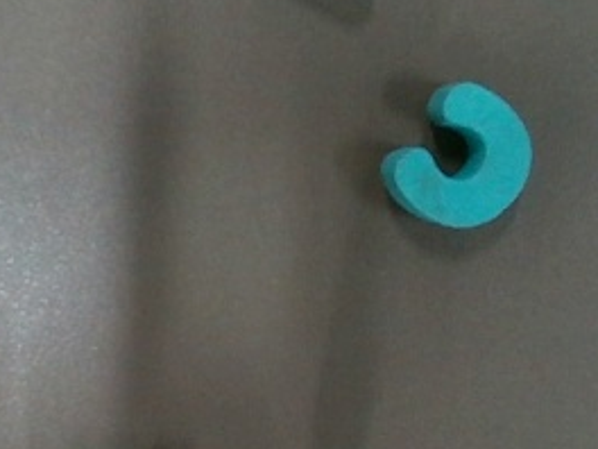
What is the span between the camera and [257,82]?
0.155m

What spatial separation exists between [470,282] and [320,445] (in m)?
0.041

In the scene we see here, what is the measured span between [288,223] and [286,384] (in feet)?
0.096

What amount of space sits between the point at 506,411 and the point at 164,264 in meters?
0.069

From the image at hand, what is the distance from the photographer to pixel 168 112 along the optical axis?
15.2cm

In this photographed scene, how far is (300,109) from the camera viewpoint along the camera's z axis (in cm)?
15.6

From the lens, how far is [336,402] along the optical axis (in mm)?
161

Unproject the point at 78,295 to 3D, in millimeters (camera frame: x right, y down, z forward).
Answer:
(-39, 13, 152)

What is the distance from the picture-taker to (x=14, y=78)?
147mm

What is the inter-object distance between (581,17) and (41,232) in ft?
0.344

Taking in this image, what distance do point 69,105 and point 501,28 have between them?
0.258 ft

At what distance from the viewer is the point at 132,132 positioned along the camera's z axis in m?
0.151

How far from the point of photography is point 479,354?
165mm

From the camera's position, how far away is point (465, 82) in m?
0.161

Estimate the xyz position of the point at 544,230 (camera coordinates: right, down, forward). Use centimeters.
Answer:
(4.5, 0.1, 16.6)

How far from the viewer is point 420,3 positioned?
0.159 meters

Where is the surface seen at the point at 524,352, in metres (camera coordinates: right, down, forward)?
(0.042, 0.024, 0.167)

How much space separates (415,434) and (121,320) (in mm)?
58
